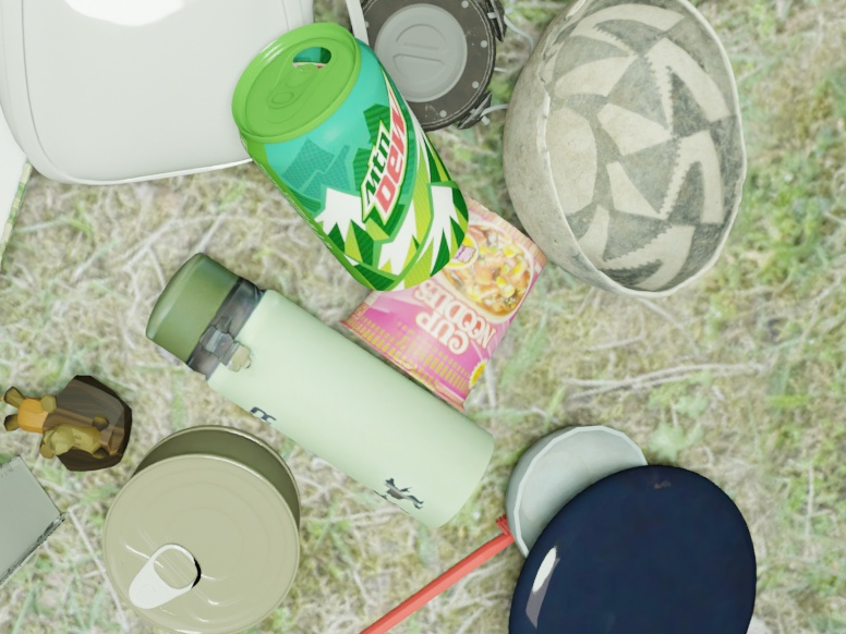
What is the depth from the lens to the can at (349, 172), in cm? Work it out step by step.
Opposite edges: (271, 44), (428, 279)
True span parallel to the image plane ≈ 15.7 cm
Span in pixels = √((428 - 271)² + (279 - 44)²) = 283 px
Focal length ≈ 1000 px
Depth = focal length · true span / span in pixels = 1000 · 15.7 / 283 = 55.5 cm
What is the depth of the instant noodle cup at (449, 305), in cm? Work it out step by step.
Opposite edges: (505, 220), (399, 369)
True span parallel to the image plane ≈ 11.5 cm
Span in pixels = √((505 - 399)² + (369 - 220)²) = 183 px
Depth = focal length · true span / span in pixels = 1000 · 11.5 / 183 = 62.8 cm
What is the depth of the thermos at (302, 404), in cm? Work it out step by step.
Opposite edges: (164, 288), (475, 492)
True span parallel to the image plane ≈ 24.0 cm
Span in pixels = √((475 - 164)² + (492 - 288)²) = 372 px
Depth = focal length · true span / span in pixels = 1000 · 24.0 / 372 = 64.5 cm
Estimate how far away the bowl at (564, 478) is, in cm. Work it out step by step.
Opposite edges: (508, 529), (629, 437)
True span parallel to the image plane ≈ 10.2 cm
Span in pixels = √((629 - 508)² + (529 - 437)²) = 152 px
Depth = focal length · true span / span in pixels = 1000 · 10.2 / 152 = 67.1 cm
